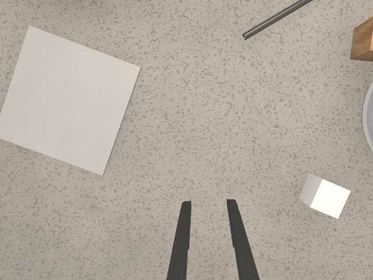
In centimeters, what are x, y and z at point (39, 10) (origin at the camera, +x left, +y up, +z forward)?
(12.3, 10.9, 21.7)

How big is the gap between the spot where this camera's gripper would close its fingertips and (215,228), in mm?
61

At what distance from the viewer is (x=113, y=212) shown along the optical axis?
0.731 feet

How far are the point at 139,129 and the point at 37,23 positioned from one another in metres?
0.123

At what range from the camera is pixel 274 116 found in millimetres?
208

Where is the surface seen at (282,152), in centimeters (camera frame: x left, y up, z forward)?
(-8.5, -1.1, 20.9)

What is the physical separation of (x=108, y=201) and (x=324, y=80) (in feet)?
0.707

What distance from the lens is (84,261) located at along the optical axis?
227 mm

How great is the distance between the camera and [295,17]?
201 millimetres

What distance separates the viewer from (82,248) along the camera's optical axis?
0.744 feet

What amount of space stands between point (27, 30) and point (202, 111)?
0.526 feet

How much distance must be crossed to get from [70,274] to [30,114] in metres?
0.146

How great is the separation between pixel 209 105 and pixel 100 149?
10.1 centimetres

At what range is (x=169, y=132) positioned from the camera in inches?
8.46

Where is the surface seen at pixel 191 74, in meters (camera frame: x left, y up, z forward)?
(-0.005, 0.056, 0.211)

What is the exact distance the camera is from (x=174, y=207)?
0.219 meters

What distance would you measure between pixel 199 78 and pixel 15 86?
0.510 ft

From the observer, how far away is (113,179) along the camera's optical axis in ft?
0.725

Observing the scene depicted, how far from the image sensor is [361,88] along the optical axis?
0.201 meters
